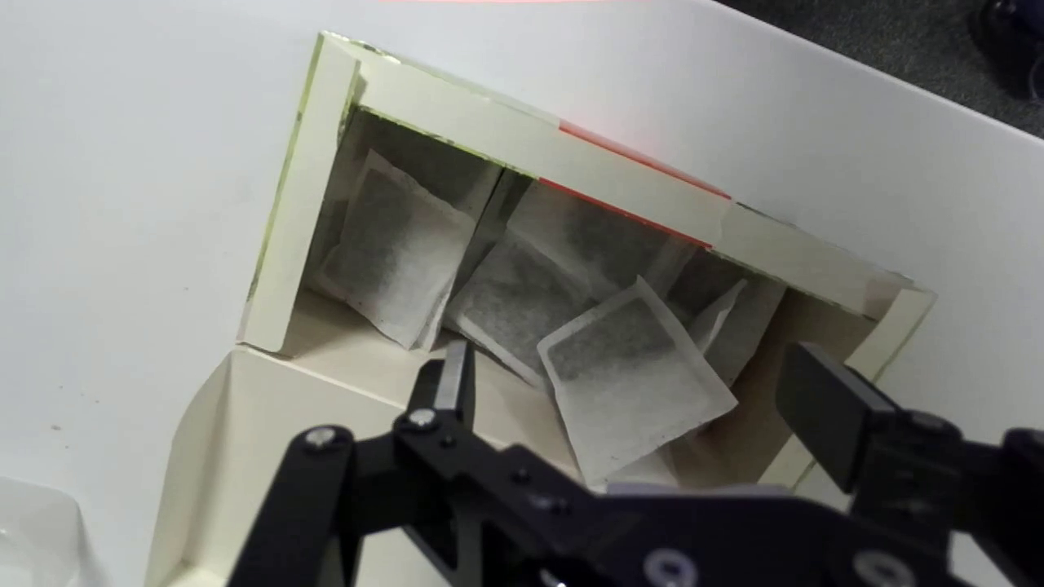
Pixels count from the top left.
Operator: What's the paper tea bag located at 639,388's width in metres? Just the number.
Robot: 0.066
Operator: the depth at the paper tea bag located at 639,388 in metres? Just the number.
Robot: 0.254
